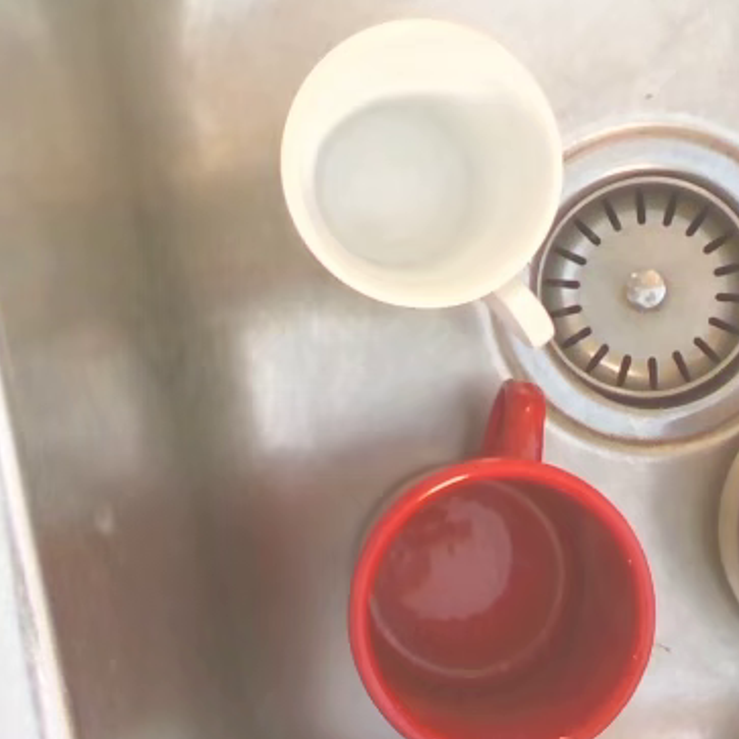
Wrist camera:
1. Quick check: width of the red mug @ x=501, y=589? Use centimeters.
9.4 centimetres
2. Determine the physical width of the white mug @ x=420, y=131. Use centimeters.
8.4 centimetres
3. how far is it the red mug @ x=501, y=589 to the white mug @ x=420, y=131
Use centimeters.
17.1 centimetres
